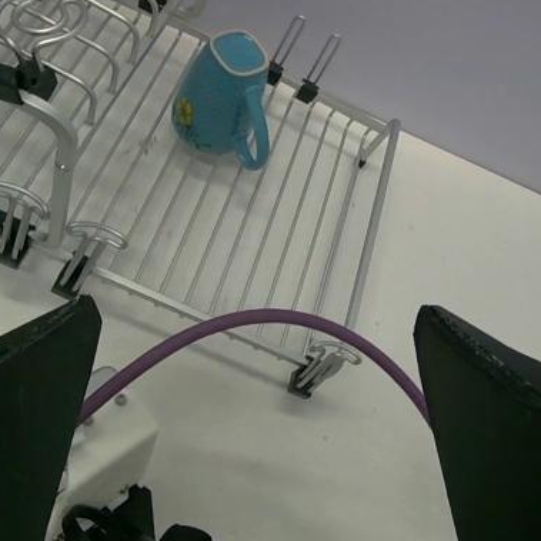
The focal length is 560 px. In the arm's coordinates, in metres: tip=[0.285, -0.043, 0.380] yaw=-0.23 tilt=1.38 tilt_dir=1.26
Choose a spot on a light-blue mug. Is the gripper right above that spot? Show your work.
Light-blue mug: at (220, 97)
Where the gripper would land: (138, 417)
Offset right in the picture ≈ 0.050 m
Offset up in the picture ≈ 0.293 m
Picture right, in the arm's axes = (cos(yaw), sin(yaw)) = (cos(-0.23), sin(-0.23)) = (0.974, -0.228)
Picture up, in the arm's axes = (-sin(yaw), cos(yaw)) = (0.228, 0.974)
Move = offset right · picture right + offset up · picture up = 0.050 · (0.974, -0.228) + 0.293 · (0.228, 0.974) = (0.116, 0.274) m
New position = tip + move = (0.285, -0.043) + (0.116, 0.274) = (0.401, 0.231) m
Length of the move = √(0.116² + 0.274²) = 0.298 m
Lined up (within 0.02 m)? 0.298 ≥ 0.02, so no
